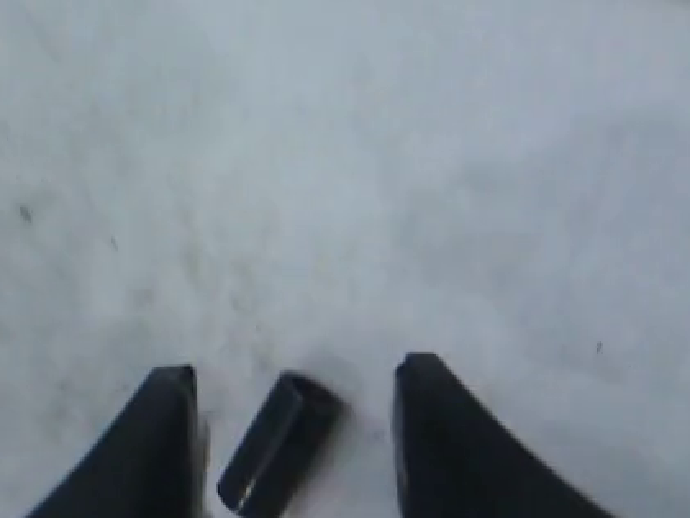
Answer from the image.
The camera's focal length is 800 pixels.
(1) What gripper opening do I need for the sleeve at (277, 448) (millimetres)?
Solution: Approximately 19 millimeters.
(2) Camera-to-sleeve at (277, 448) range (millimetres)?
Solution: Approximately 214 millimeters.
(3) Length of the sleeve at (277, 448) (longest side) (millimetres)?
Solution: Approximately 40 millimeters.
